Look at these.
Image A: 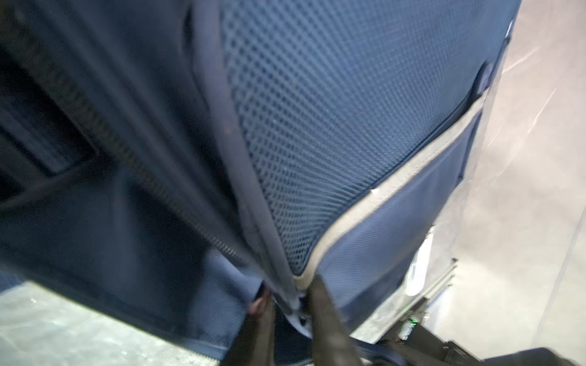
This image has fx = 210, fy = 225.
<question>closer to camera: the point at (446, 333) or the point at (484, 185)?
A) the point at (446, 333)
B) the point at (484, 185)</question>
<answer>B) the point at (484, 185)</answer>
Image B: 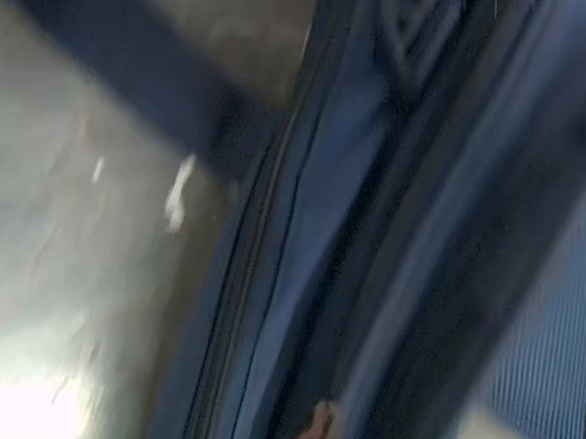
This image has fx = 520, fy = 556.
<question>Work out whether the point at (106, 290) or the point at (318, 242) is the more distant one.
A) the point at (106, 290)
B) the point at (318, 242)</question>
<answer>A) the point at (106, 290)</answer>
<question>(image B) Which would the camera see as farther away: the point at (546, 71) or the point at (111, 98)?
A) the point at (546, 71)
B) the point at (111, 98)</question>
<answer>B) the point at (111, 98)</answer>
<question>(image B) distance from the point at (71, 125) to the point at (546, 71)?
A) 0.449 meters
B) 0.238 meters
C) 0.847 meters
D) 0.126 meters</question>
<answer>D) 0.126 meters</answer>
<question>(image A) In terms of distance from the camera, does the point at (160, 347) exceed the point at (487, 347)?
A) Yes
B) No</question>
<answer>B) No</answer>
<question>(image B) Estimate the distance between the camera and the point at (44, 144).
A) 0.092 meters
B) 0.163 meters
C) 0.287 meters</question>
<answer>B) 0.163 meters</answer>
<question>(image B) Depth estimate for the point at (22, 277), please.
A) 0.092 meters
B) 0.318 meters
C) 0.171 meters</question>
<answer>C) 0.171 meters</answer>
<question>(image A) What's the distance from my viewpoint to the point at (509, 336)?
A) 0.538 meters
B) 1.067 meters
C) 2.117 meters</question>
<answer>A) 0.538 meters</answer>
